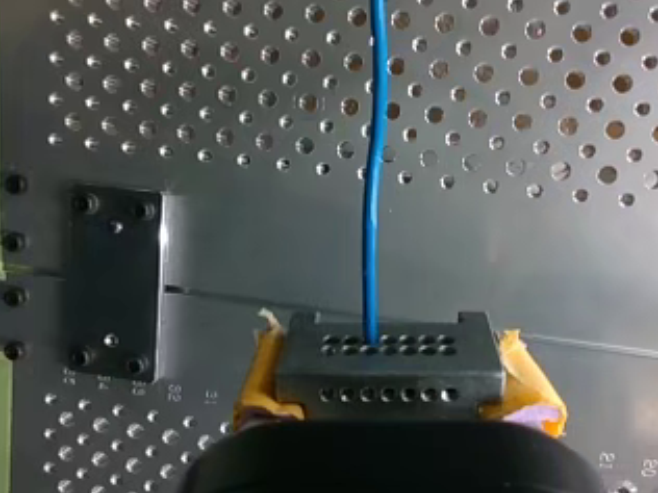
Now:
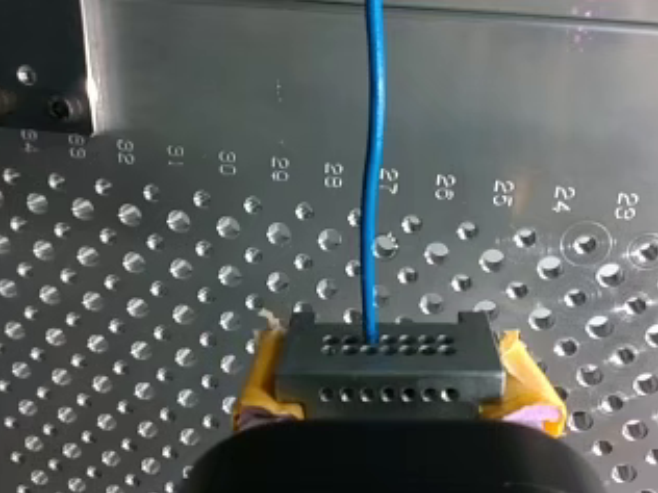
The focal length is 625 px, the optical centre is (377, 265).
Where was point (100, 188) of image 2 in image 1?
[151, 416]
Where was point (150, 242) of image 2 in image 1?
[183, 457]
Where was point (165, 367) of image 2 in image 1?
out of view
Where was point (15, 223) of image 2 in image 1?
[81, 438]
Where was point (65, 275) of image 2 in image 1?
[114, 478]
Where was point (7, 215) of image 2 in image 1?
[75, 432]
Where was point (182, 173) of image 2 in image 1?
[213, 409]
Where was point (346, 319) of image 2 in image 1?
out of view
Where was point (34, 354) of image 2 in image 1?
out of view
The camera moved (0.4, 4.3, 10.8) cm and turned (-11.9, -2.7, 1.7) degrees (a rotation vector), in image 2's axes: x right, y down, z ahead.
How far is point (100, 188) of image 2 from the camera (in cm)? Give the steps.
In image 1: (151, 416)
Lens distortion: small
With the camera's turn undone = (151, 416) rotated by (11.9, 2.7, -1.7) degrees = (192, 288)
Parallax in y = 288 - 188 = 100 px
Pixels from centre = 288 - 265 = 23 px
Depth = (focal length * move down - pixels from centre * move ahead) / parallax = (625 * 4.3 - 23 * 10.8) / 100 = (2687.5 - 248.4) / 100 = 2439.1 / 100 = 24.4 cm
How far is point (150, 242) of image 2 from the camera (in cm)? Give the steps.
In image 1: (183, 457)
Lens distortion: small
With the camera's turn undone = (183, 457) rotated by (11.9, 2.7, -1.7) degrees = (226, 325)
Parallax in y = 325 - 242 = 83 px
Pixels from centre = 325 - 265 = 60 px
Depth = (focal length * move down - pixels from centre * move ahead) / parallax = (625 * 4.3 - 60 * 10.8) / 83 = (2687.5 - 648) / 83 = 2039.5 / 83 = 24.6 cm
